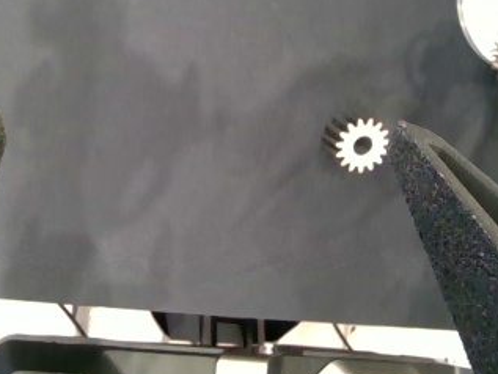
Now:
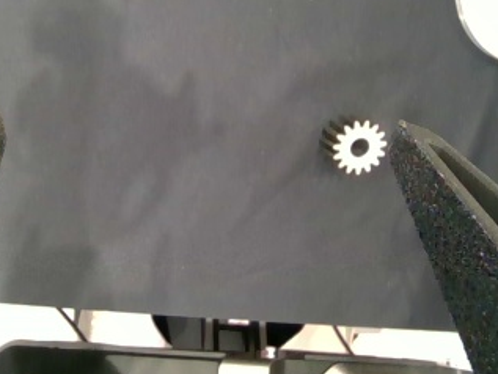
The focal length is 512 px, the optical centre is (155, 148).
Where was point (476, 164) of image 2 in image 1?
[477, 164]
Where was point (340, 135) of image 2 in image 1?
[342, 133]
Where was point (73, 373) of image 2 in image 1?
[70, 368]
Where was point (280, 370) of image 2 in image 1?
[278, 366]
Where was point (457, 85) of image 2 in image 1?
[463, 82]
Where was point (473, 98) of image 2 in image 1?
[478, 95]
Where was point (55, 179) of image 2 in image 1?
[54, 175]
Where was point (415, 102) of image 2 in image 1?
[419, 99]
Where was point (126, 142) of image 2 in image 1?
[126, 137]
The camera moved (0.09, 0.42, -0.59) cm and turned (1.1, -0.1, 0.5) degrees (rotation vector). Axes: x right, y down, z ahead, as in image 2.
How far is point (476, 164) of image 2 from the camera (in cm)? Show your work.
In image 1: (477, 164)
Lens distortion: small
Corrected for the turn = (477, 164) rotated by (-1.1, 0.1, -0.5) degrees = (479, 171)
Shift in y = 171 - 164 = 7 px, too small to triangulate
Depth ≈ 42.3 cm
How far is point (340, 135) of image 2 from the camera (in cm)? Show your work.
In image 1: (342, 133)
Lens distortion: small
Corrected for the turn = (342, 133) rotated by (-1.1, 0.1, -0.5) degrees = (343, 141)
Shift in y = 141 - 135 = 6 px, too small to triangulate
Depth ≈ 38.0 cm
